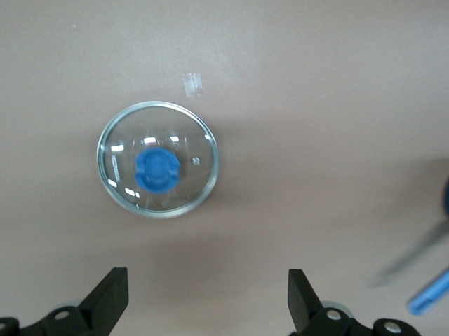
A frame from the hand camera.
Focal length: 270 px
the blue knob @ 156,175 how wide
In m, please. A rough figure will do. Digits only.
0.06
